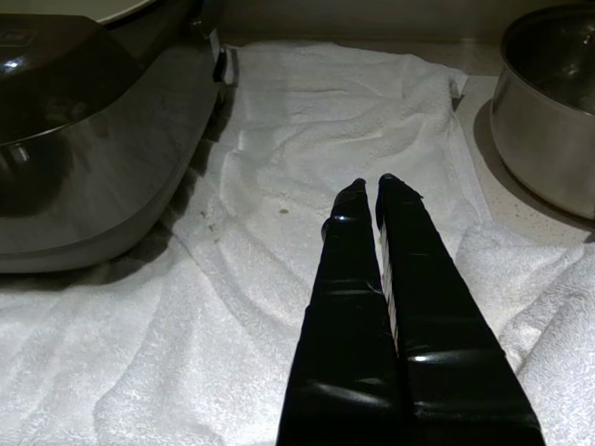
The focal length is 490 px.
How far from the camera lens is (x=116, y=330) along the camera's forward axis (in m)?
0.37

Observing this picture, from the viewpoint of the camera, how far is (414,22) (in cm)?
61.5

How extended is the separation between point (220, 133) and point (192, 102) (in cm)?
10.1

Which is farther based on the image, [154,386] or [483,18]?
[483,18]

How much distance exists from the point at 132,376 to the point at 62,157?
15.0 centimetres

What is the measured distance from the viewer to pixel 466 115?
52.8 centimetres

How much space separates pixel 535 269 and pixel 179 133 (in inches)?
11.40

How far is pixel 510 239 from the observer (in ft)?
1.15

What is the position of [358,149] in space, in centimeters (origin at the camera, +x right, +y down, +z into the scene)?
(6.3, -7.6, 49.7)

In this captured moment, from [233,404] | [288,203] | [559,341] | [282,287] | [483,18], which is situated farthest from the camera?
[483,18]

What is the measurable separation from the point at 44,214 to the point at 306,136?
0.867 feet

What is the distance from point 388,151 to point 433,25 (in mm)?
235

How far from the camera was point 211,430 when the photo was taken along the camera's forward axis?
30.8cm

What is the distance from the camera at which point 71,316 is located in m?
0.38

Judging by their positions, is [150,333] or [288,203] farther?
[288,203]

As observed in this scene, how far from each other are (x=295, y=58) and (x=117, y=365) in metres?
0.43

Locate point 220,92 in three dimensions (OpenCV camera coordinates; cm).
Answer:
(-8.5, -14.6, 54.7)

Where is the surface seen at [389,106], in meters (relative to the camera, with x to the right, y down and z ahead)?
(0.104, -0.131, 0.535)

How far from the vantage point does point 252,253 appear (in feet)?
1.32

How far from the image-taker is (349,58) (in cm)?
60.7

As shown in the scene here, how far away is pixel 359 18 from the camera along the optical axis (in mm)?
628

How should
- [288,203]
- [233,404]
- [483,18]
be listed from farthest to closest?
[483,18] > [288,203] > [233,404]

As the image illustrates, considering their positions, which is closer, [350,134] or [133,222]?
[133,222]
